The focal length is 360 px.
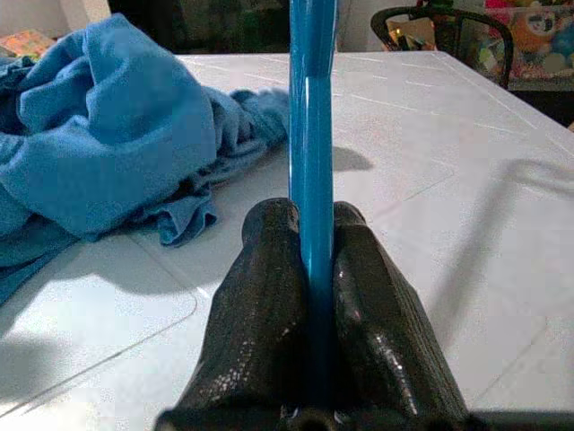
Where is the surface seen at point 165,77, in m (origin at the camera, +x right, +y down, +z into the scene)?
(-0.072, -0.081, 0.215)

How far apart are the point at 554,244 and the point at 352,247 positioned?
179 mm

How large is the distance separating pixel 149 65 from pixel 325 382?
0.689 ft

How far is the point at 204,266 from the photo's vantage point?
0.616ft

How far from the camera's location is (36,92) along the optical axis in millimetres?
196

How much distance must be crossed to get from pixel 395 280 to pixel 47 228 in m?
0.213

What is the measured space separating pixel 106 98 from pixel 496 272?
0.221 meters

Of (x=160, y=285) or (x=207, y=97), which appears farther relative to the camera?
(x=207, y=97)

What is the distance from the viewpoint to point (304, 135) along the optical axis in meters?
0.078

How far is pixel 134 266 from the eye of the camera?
0.620ft

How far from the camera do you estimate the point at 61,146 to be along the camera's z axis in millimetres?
190

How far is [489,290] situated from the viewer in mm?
168

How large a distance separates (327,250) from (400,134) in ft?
0.961

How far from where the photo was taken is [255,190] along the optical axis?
24.5cm

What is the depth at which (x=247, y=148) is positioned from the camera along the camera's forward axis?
26.2 cm

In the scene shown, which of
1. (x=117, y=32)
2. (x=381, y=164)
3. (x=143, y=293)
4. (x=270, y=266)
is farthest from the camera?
(x=381, y=164)

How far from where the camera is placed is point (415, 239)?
0.202m

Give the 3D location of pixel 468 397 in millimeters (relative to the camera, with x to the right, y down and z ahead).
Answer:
(63, 63, 126)

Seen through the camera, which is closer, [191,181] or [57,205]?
[57,205]

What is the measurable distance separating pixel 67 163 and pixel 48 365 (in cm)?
10.1

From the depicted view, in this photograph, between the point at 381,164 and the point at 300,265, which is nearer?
the point at 300,265

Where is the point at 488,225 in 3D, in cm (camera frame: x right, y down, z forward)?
(11.6, 0.6, 21.0)

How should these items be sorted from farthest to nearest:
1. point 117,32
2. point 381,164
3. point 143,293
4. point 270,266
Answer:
1. point 381,164
2. point 117,32
3. point 143,293
4. point 270,266
